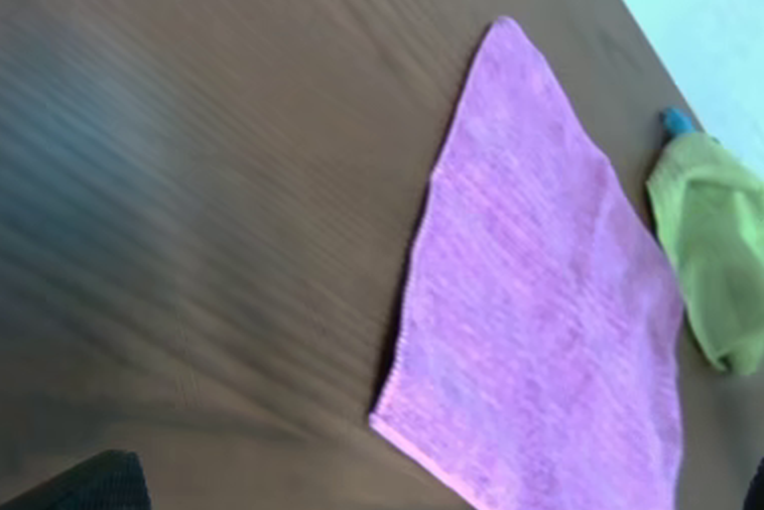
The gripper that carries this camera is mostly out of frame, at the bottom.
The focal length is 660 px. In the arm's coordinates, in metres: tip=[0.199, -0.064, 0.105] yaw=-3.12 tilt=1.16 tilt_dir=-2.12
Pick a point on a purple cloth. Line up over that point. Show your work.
Purple cloth: at (529, 402)
Where the gripper would land: (59, 507)
Error right in the picture ≈ 0.214 m
Error up in the picture ≈ 0.062 m
Picture right, in the arm's axes = (cos(yaw), sin(yaw)) = (cos(-3.12), sin(-3.12)) = (-1.000, -0.022)
Picture up, in the arm's axes = (-sin(yaw), cos(yaw)) = (0.022, -1.000)
Move = error right × picture right + error up × picture up = 0.214 × (-1.000, -0.022) + 0.062 × (0.022, -1.000) = (-0.213, -0.067) m
Goal = tip + move = (0.199, -0.064) + (-0.213, -0.067) = (-0.014, -0.131) m
Distance to move = √((-0.213)² + (-0.067)²) = 0.223 m
Lined up before the move (within 0.02 m)? 0.223 ≥ 0.02, so no
